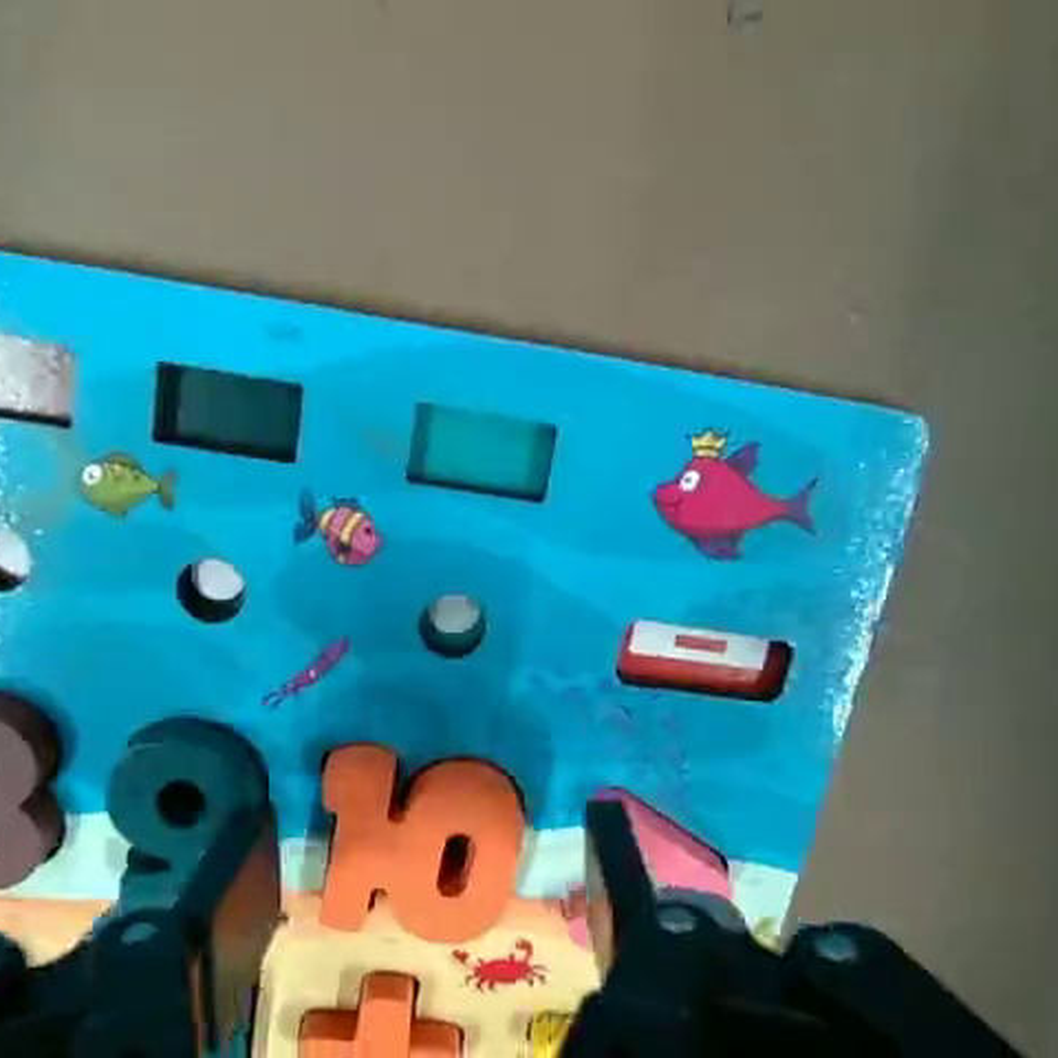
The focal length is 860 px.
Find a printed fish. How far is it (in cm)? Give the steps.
Location: (344, 527)
Edges: (301, 522), (379, 538)
Size in pixels = sqrt((379 - 301)^2 + (538 - 522)^2) = 80 px
Actual size ≈ 1.5 cm
Depth = focal length * actual size / size in pixels = 860 * 1.5 / 80 = 16.1 cm
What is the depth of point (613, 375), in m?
0.155
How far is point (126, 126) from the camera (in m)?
0.144
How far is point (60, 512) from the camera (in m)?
0.158
